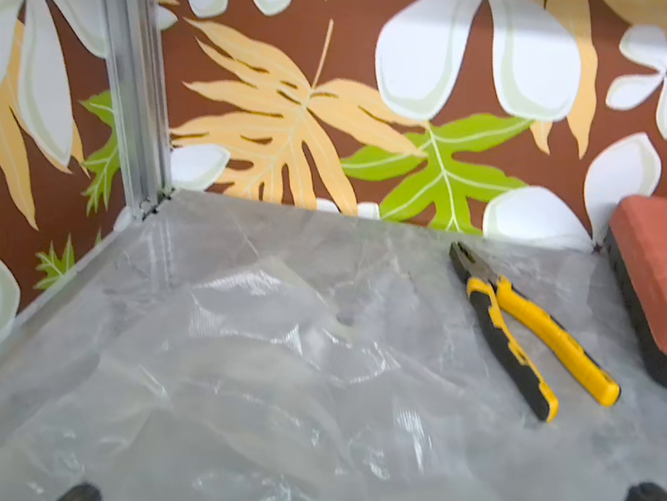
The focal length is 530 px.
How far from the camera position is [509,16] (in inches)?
17.31

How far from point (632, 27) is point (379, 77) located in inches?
8.67

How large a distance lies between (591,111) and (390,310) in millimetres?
257

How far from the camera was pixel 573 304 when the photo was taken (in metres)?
0.422

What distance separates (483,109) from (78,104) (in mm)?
364

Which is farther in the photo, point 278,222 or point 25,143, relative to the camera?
point 278,222

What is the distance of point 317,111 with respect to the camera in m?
0.519

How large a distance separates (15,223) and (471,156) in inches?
15.60

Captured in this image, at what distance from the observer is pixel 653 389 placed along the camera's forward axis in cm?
34.9

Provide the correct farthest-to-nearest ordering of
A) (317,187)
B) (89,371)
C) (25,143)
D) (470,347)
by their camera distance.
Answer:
(317,187), (25,143), (470,347), (89,371)

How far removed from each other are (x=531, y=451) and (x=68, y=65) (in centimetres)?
44.4

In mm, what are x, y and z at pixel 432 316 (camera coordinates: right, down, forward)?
(76, 46, 403)

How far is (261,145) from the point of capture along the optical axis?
0.549 m

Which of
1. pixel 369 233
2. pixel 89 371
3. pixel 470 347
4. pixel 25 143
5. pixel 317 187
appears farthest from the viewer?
pixel 317 187

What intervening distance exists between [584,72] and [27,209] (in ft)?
1.574

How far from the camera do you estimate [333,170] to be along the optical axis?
1.788 feet

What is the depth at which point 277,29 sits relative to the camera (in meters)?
0.489

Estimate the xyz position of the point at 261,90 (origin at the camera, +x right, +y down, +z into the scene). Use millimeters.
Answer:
(-70, -149, 520)

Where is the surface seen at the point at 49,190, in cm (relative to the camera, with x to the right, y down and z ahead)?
(-23.6, -4.8, 45.5)

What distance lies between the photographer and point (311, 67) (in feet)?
1.639

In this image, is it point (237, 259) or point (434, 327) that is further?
point (237, 259)

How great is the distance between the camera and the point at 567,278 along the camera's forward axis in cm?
45.0
